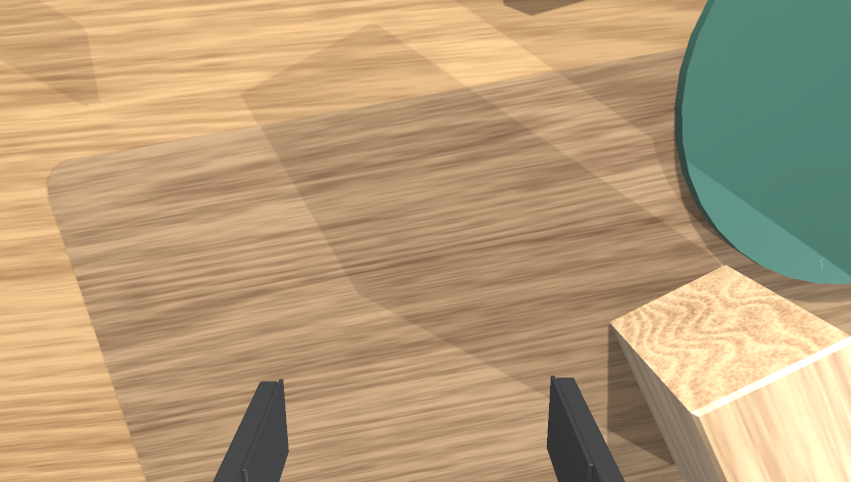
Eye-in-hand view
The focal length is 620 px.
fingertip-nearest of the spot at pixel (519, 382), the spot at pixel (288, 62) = spot at pixel (519, 382)
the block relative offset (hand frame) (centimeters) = right by 6; up by 0; forward by 1
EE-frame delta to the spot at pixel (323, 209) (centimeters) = left by 2; up by 3; forward by 5
